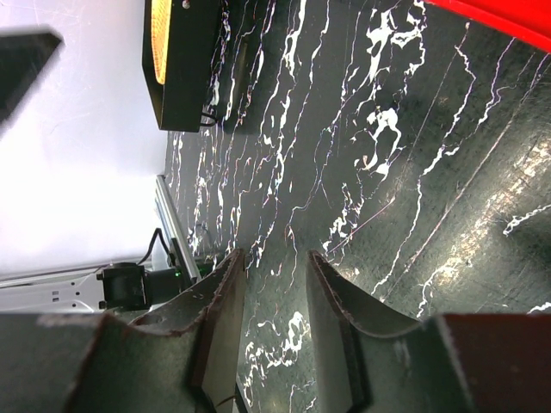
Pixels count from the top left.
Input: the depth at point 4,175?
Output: 0.691 m
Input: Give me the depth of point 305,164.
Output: 0.280 m
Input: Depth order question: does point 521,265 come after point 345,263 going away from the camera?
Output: No
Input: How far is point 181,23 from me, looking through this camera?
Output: 0.361 m
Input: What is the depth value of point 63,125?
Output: 0.670 m
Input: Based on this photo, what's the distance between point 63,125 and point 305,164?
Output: 0.613 m
